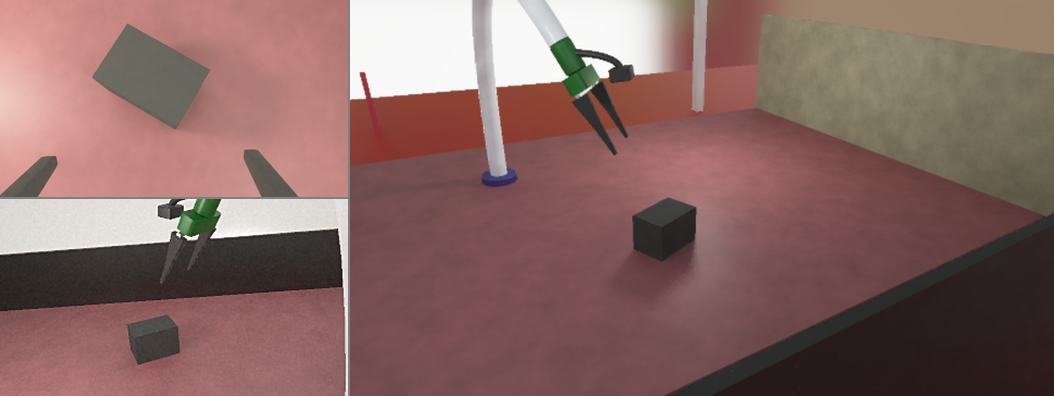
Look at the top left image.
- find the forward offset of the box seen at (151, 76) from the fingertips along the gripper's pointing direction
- 6.5 in
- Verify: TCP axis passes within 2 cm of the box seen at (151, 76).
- yes
